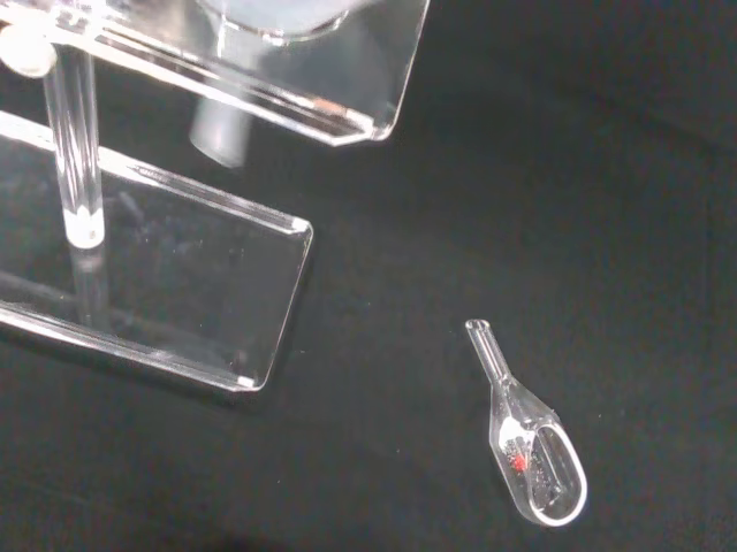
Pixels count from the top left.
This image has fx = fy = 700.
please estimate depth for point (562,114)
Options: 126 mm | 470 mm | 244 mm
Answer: 470 mm
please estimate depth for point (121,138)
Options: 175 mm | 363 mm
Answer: 363 mm
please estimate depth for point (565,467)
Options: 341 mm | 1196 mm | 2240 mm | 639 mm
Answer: 341 mm
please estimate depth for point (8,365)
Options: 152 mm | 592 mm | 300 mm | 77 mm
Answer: 300 mm
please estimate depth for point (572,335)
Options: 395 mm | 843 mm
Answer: 395 mm
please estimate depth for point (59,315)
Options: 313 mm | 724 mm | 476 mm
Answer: 313 mm
